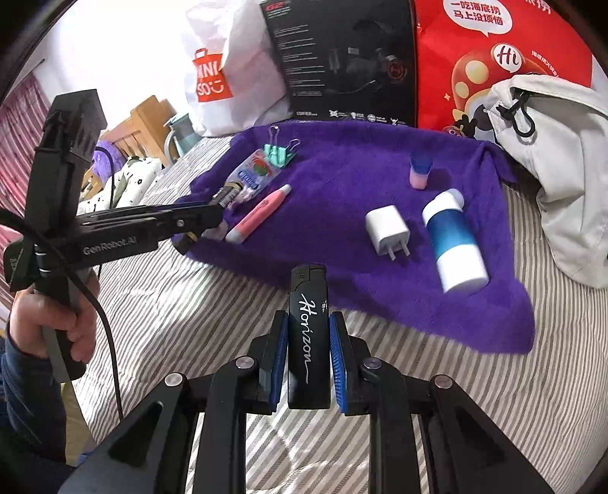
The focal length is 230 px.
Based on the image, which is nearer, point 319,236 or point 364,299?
point 364,299

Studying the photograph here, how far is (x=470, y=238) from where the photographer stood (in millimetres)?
139

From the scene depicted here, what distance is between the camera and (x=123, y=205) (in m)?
0.792

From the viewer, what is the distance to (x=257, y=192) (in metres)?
0.254

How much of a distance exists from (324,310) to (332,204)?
13.6cm

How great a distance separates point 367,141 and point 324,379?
26.4 centimetres

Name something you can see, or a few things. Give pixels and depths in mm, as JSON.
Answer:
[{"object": "white charger", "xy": [387, 230], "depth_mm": 169}, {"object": "striped bedspread", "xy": [198, 315], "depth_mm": 200}]

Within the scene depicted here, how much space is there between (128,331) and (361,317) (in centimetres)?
26.3

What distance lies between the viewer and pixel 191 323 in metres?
0.197

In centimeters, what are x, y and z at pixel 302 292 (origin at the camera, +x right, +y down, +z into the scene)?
(-0.3, 1.8, 12.4)

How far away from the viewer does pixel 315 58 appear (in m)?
0.240

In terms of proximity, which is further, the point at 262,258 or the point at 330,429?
the point at 262,258

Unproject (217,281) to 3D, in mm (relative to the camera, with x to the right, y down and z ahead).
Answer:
(-90, 22, 217)

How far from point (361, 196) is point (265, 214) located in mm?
99

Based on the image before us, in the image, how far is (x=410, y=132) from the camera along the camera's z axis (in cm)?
22.5

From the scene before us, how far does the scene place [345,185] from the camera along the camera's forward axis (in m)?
0.239

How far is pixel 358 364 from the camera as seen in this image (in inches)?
3.18

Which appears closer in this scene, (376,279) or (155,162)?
(376,279)
